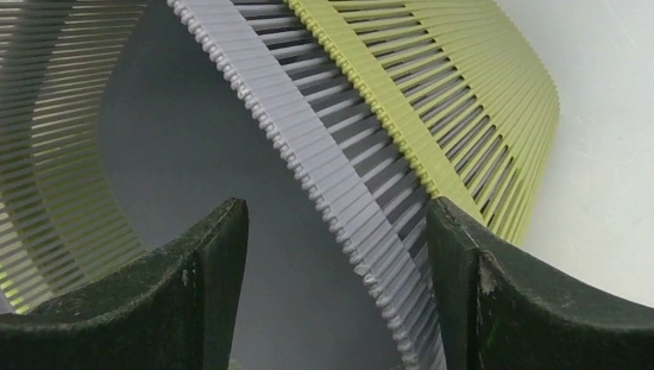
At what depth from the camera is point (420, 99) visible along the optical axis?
7.17 inches

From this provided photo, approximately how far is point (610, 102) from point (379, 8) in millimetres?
285

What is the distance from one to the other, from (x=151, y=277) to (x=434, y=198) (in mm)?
79

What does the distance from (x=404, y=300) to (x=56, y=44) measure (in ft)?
0.69

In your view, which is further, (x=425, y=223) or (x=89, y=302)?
(x=425, y=223)

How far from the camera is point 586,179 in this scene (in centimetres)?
44.0

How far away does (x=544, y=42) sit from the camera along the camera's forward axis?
1.415 feet

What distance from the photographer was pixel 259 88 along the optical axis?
13.1cm

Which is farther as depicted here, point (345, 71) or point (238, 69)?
point (345, 71)

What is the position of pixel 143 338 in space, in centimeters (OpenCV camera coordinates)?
(-2.5, 2.1, 7.3)

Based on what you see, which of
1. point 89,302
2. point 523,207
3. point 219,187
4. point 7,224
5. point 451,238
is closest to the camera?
point 89,302

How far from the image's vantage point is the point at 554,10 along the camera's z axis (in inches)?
16.21

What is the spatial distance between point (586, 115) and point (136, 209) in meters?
0.36

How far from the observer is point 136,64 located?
28.1 cm

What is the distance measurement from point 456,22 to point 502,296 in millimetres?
215

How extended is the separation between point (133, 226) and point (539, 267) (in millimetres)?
267

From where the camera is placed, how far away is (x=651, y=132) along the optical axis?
37.8 cm

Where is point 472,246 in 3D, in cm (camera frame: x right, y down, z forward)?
(2.9, 1.2, 10.2)

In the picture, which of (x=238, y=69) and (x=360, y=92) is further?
(x=360, y=92)

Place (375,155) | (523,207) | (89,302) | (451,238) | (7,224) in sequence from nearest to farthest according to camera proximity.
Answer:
(89,302) < (451,238) < (375,155) < (523,207) < (7,224)

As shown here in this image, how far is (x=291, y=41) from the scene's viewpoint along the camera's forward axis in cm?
15.1

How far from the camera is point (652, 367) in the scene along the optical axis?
47mm

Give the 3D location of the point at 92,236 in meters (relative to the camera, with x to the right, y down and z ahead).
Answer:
(-0.133, 0.029, 0.297)
